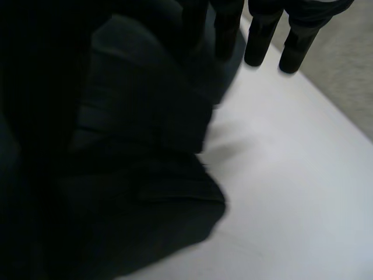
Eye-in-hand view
- how far away is the spot at (352, 51) from the camera in this shot
Roughly is fine.
- Roughly 0.49 metres.
- How far is the spot at (366, 148) from the spot at (352, 51)? Roughly is fine.
- I'd say 0.21 metres.
- Which of the spot at (366, 148) and the spot at (280, 35) is at the greater distance from the camera?
- My answer is the spot at (280, 35).
- Find the depth of the spot at (330, 22). Roughly is fine.
- 0.51 metres or so.
- Tell me the distance from the camera to the spot at (338, 49). Roughly is fine.
- Roughly 0.50 metres.
- What depth does the camera see the spot at (348, 112) at? Roughly is fine.
- That's 0.51 metres.
- The spot at (325, 107) — depth? Roughly is fine.
- It's about 0.49 metres away.
